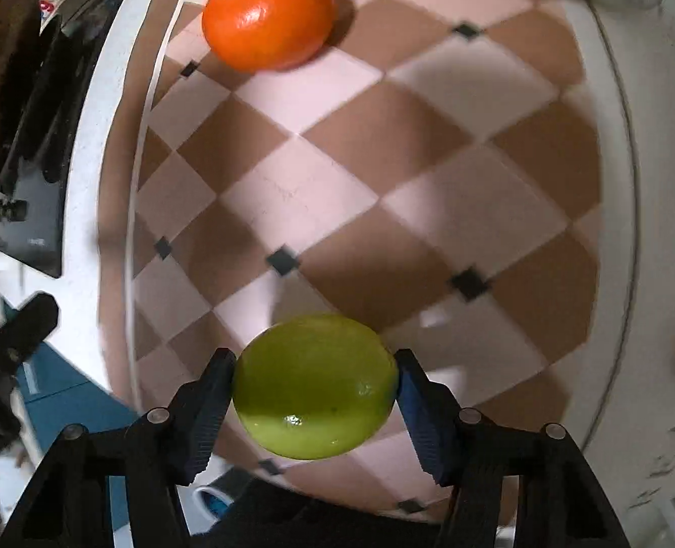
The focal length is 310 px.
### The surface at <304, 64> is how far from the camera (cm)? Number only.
13

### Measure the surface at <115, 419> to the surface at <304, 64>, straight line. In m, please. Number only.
1.21

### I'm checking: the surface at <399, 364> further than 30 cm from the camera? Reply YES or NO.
NO

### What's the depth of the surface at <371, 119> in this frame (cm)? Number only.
13

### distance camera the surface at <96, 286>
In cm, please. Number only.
20

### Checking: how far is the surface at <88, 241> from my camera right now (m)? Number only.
0.20

